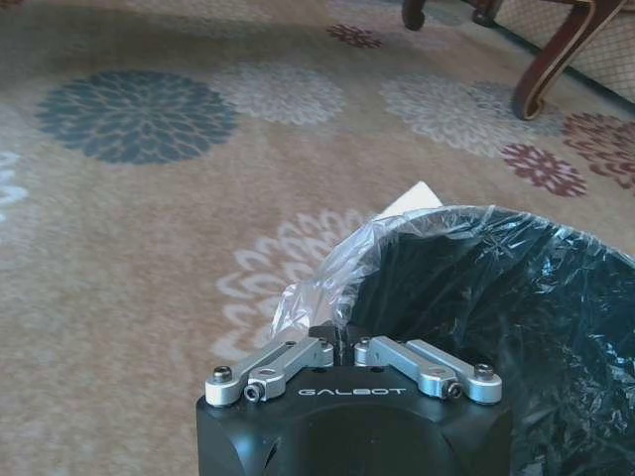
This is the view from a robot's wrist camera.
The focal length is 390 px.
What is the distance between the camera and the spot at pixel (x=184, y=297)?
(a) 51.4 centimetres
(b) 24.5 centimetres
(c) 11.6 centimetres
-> a
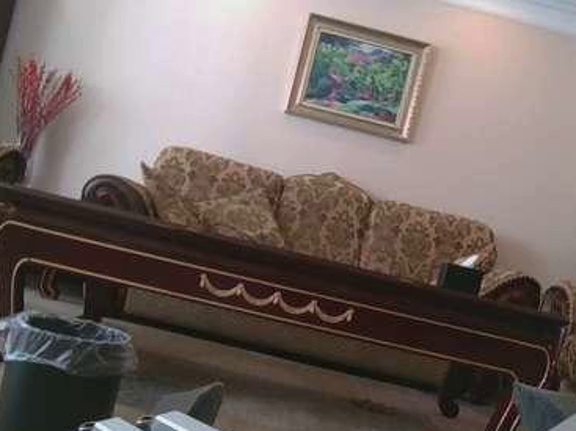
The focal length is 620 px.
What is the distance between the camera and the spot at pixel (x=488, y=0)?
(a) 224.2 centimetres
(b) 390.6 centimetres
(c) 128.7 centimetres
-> b
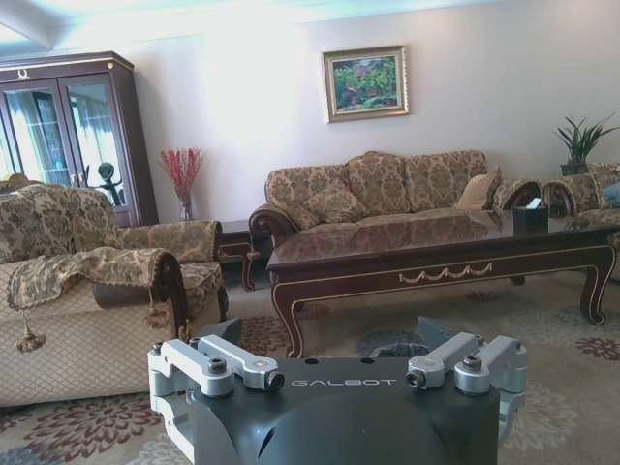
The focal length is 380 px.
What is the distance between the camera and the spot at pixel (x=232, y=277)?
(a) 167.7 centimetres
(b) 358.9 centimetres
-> b
